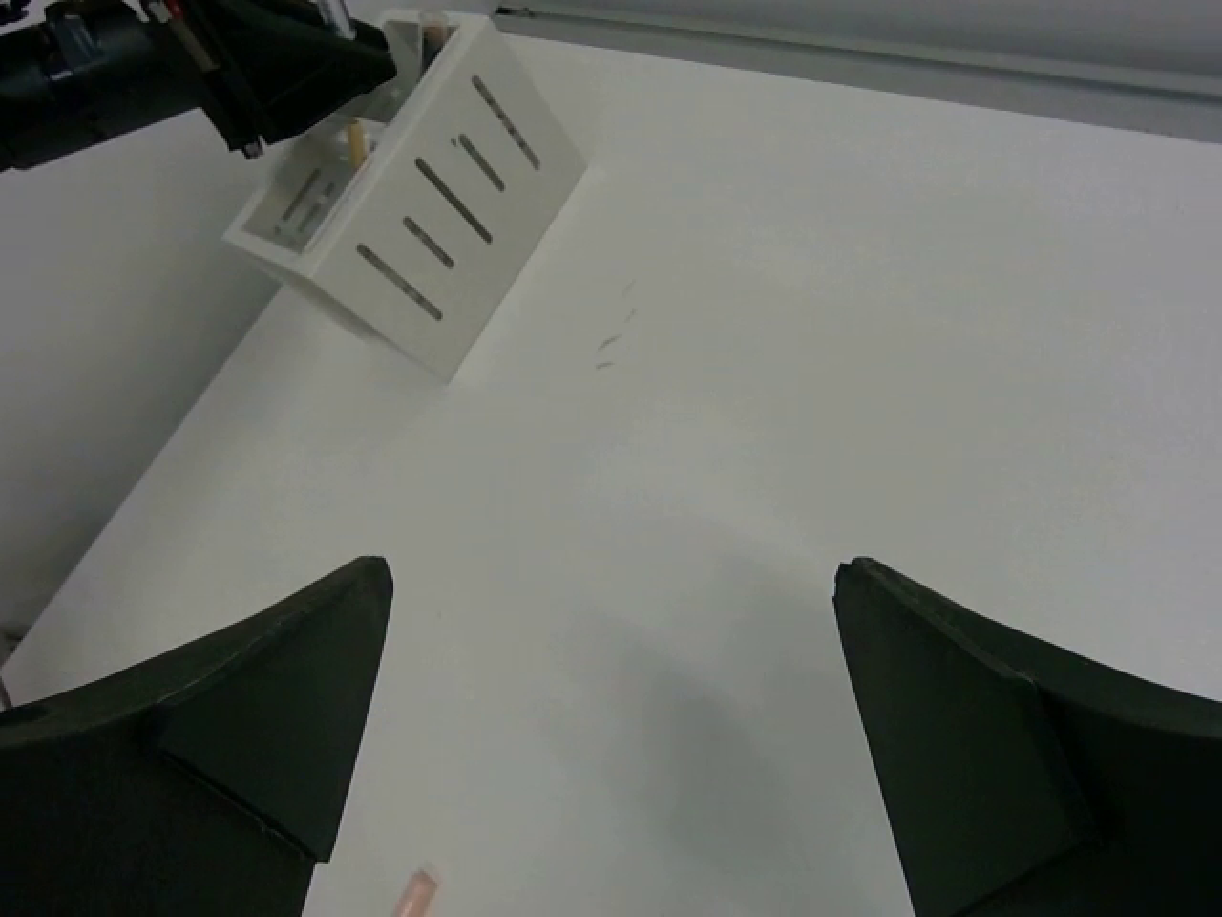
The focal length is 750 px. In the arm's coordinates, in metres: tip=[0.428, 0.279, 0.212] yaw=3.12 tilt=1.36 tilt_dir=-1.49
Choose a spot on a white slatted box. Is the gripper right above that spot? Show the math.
White slatted box: pixel (413, 239)
Where the gripper would land: (836, 725)
Gap right in the picture ~ -0.195 m
Gap up in the picture ~ 0.284 m
Picture right, in the arm's axes = (cos(yaw), sin(yaw)) = (cos(3.12), sin(3.12)) = (-1.000, 0.022)
Picture up, in the arm's axes = (-sin(yaw), cos(yaw)) = (-0.022, -1.000)
Move = gap right * picture right + gap up * picture up = -0.195 * (-1.000, 0.022) + 0.284 * (-0.022, -1.000) = (0.189, -0.288) m
New position = tip + move = (0.428, 0.279) + (0.189, -0.288) = (0.617, -0.009) m
Length of the move = sqrt(0.189**2 + (-0.288)**2) = 0.344 m
Lined up (within 0.02 m)? 0.344 >= 0.02, so no
